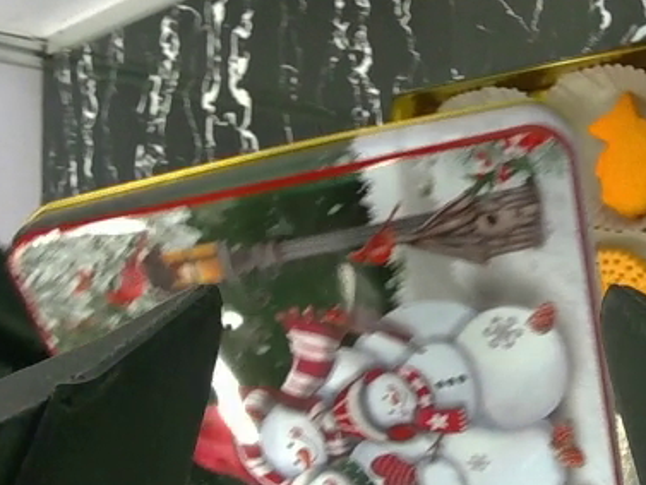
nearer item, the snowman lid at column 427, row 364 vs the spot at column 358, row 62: The snowman lid at column 427, row 364.
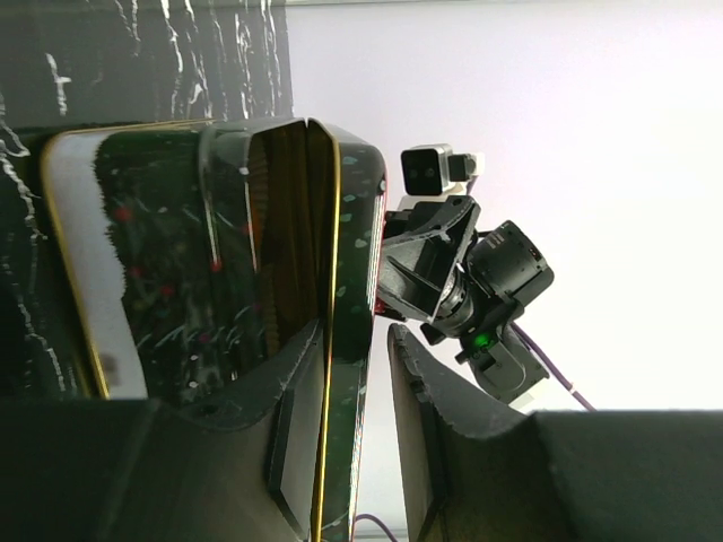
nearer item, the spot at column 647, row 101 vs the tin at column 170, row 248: The tin at column 170, row 248.
